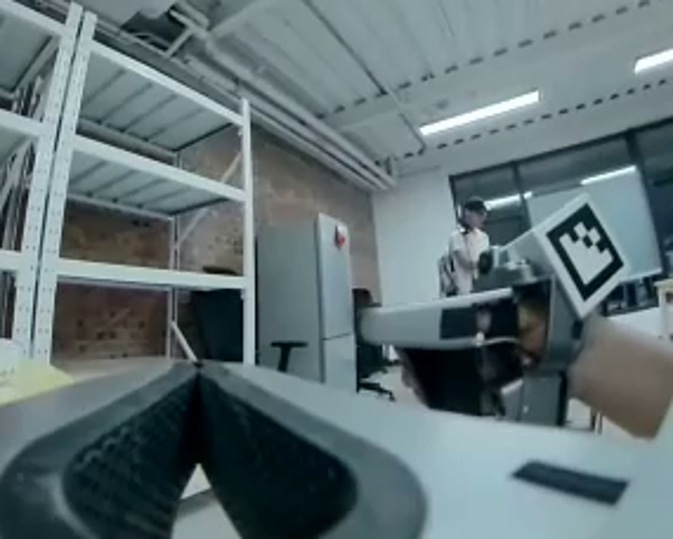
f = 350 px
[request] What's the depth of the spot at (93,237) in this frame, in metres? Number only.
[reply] 1.53
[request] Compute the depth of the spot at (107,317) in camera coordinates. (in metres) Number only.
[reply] 1.60
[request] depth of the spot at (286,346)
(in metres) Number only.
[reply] 2.27
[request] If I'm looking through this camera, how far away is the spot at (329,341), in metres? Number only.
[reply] 2.50
